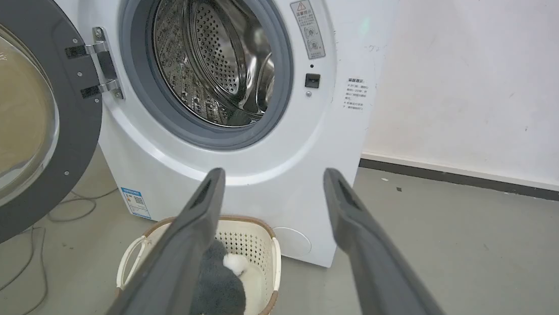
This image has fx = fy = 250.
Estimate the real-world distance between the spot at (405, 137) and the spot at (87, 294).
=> 107.2 cm.
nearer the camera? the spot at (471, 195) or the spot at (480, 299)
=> The spot at (480, 299).
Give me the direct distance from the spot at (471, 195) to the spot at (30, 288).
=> 139.3 cm.
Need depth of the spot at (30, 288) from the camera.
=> 56.5 cm.
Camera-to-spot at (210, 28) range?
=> 77.0 cm.
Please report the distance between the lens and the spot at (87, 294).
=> 56.4 cm.
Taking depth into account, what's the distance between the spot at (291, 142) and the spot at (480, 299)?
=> 61.3 cm.
